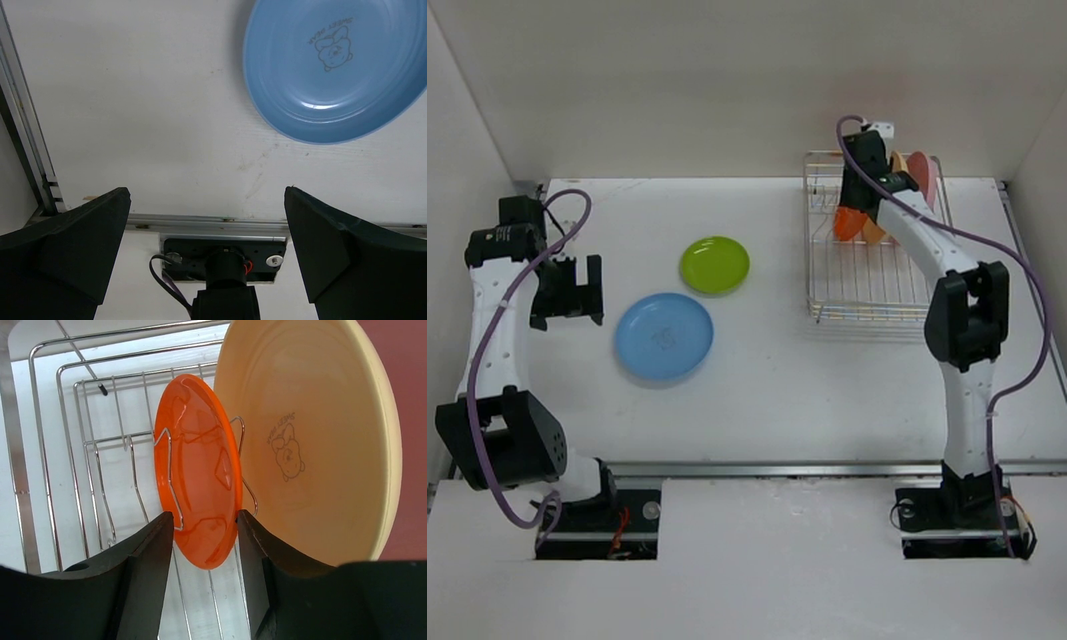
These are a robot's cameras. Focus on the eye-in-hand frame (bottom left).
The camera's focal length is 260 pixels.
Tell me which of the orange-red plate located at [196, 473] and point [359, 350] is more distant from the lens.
orange-red plate located at [196, 473]
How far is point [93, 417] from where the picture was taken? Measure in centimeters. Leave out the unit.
28.8
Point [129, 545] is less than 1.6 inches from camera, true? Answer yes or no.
No.
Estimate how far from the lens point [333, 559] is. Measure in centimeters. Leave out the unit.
13.5
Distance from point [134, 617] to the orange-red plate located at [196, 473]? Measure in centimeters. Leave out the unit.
15.4
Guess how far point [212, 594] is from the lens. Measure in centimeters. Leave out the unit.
28.6
